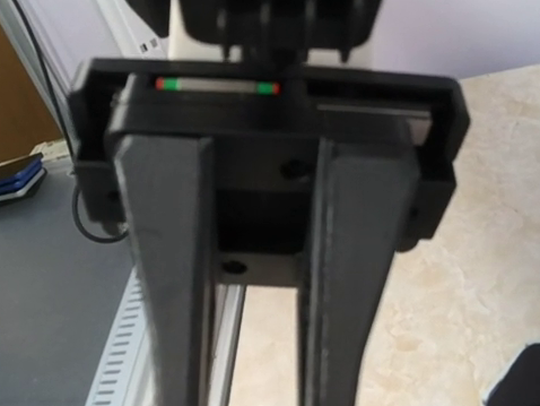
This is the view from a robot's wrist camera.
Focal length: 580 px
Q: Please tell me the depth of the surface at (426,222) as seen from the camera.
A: 15.3 cm
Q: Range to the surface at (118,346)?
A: 51.9 cm
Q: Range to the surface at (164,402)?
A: 10.5 cm
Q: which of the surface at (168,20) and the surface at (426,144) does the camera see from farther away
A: the surface at (168,20)
